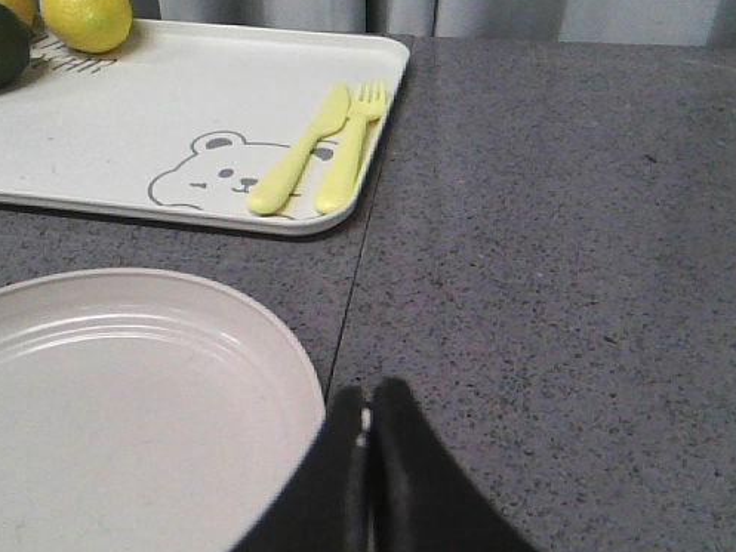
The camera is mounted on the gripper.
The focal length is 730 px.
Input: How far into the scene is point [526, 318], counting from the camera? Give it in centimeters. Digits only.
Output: 35.0
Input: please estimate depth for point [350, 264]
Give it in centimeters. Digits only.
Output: 38.3
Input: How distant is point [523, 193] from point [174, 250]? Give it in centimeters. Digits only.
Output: 20.5
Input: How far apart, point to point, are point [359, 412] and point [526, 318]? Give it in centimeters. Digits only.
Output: 25.9
